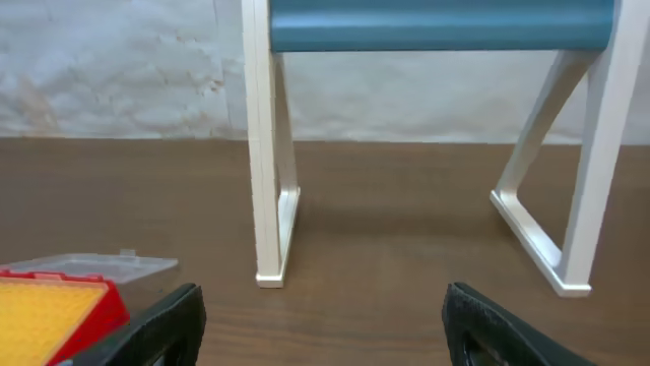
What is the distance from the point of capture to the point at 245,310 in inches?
11.73

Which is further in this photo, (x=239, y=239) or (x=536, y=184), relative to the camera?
(x=536, y=184)

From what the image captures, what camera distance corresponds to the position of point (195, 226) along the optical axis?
0.404 metres

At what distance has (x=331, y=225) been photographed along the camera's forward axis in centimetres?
40.0

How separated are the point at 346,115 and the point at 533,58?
304 millimetres

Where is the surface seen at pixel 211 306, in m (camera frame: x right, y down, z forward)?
(-0.101, 0.110, 0.302)

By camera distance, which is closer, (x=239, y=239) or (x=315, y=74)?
(x=239, y=239)

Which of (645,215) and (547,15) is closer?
(547,15)

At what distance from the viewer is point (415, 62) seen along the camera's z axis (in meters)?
0.534

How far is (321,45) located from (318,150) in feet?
1.064

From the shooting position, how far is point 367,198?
17.62 inches

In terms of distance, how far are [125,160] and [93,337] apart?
1.332 feet

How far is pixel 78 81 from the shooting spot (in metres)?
0.603

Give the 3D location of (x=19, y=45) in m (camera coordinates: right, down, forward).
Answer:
(-0.534, -0.248, 0.583)

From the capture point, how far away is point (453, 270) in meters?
0.333

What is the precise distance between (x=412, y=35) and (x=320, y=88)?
0.336m

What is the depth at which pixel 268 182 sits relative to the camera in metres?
0.290

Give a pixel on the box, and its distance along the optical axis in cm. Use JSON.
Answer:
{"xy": [51, 311], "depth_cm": 23.3}

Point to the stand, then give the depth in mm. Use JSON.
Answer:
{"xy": [427, 24], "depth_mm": 243}
